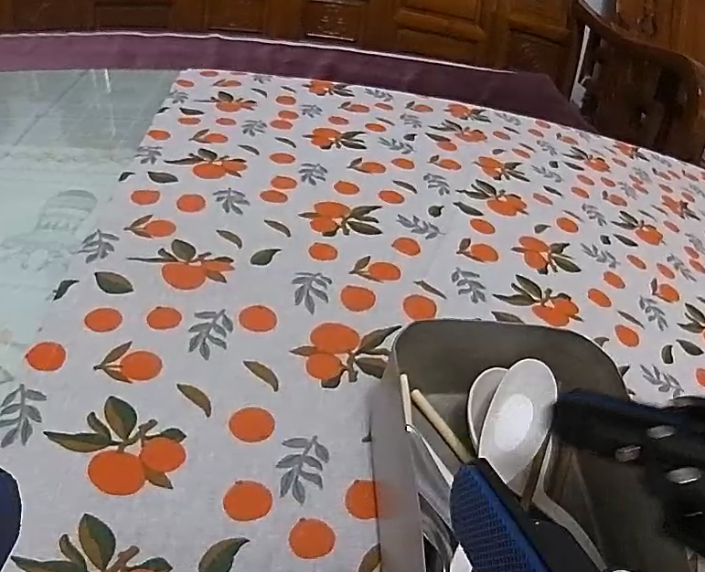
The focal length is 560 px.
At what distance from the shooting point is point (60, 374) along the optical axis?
260 mm

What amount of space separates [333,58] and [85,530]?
1047mm

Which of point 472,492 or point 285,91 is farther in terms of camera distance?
point 285,91

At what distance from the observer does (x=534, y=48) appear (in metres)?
1.235

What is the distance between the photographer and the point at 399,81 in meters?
1.049

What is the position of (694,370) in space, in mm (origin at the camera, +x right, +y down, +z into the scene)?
(262, 58, 365)

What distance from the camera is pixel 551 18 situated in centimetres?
120.8

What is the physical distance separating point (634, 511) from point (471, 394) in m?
0.102

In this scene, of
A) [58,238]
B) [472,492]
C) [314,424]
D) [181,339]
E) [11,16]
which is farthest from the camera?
[11,16]

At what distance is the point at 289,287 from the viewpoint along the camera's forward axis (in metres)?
0.345

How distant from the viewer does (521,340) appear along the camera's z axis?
0.914 ft

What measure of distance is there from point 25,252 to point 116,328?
0.357ft

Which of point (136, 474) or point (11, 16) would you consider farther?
point (11, 16)

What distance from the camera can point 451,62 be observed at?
1204 millimetres

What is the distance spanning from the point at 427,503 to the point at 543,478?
0.063m

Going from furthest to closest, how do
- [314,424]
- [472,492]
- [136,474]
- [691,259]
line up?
1. [691,259]
2. [314,424]
3. [136,474]
4. [472,492]

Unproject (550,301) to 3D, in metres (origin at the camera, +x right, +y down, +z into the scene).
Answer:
(0.145, 0.009, 0.390)

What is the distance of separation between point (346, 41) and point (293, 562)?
1.203 m

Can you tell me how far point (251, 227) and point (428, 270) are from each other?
0.128 meters

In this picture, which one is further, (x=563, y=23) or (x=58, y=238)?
(x=563, y=23)

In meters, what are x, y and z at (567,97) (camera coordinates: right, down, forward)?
(0.515, -0.433, 1.194)

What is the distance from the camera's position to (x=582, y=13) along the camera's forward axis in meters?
1.137

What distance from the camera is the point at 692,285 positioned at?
458 millimetres
